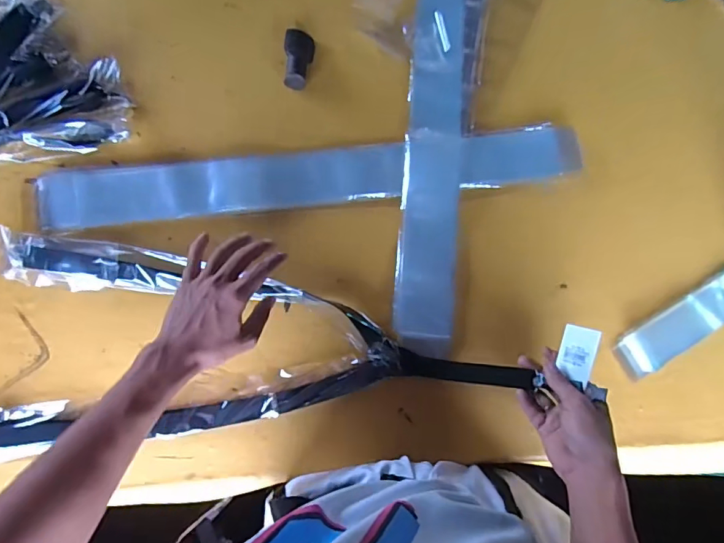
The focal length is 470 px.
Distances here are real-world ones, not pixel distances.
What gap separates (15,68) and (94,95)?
0.085 m

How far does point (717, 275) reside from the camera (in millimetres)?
633

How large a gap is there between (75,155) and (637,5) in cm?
81.3

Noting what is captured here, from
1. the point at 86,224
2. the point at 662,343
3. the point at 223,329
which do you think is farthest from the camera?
the point at 662,343

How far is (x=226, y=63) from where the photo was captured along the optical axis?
23.87 inches

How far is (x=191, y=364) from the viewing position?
44.4 centimetres

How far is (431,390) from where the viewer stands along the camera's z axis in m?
0.568

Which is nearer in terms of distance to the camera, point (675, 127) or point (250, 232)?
point (250, 232)

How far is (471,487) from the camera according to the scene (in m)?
0.468

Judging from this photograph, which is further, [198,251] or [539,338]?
[539,338]

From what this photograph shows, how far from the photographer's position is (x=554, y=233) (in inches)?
24.59

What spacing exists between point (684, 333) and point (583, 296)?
0.474 ft

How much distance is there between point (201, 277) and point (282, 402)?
17.6cm

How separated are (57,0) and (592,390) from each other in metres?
0.795

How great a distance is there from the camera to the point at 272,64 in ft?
2.014

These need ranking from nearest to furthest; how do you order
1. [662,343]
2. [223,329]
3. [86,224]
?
[223,329] < [86,224] < [662,343]

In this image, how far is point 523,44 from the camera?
2.202 ft

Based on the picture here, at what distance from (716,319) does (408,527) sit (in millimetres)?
530

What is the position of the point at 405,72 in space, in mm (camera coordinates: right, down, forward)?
(58, -265, 631)

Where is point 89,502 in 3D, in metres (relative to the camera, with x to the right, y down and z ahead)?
(-0.216, 0.184, 0.362)

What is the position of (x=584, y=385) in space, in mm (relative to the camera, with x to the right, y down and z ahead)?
(253, 130, 531)

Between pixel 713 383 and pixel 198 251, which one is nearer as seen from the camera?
pixel 198 251

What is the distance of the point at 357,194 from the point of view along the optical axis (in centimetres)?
59.9
